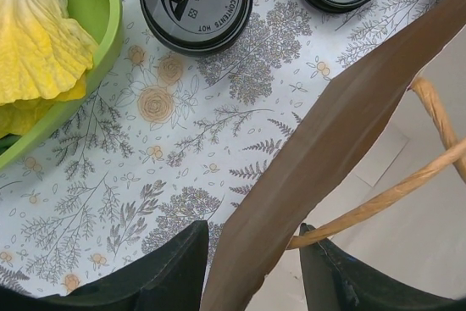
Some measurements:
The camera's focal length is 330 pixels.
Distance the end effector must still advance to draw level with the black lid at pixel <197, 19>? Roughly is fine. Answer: Roughly 19 centimetres.
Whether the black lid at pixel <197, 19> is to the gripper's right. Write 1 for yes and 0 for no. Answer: 0
